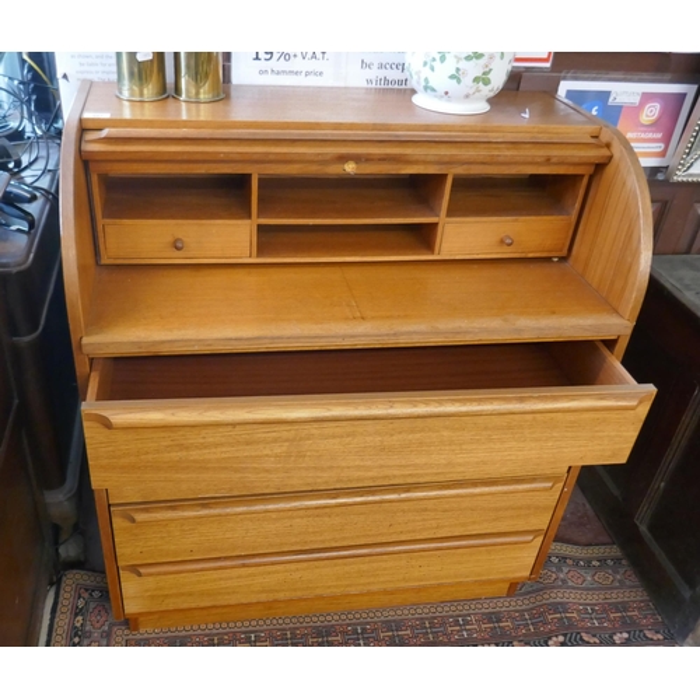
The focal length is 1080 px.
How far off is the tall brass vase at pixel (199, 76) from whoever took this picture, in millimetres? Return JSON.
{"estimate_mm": 1740}
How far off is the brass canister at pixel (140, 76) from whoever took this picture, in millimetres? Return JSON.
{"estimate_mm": 1726}
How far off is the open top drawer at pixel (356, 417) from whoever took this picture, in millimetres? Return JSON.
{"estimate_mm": 1637}
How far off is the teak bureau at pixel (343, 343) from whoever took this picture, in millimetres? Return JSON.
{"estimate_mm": 1679}
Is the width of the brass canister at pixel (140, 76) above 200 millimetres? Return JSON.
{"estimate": false}
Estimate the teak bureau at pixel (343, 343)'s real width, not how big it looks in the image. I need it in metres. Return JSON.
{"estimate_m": 0.867}
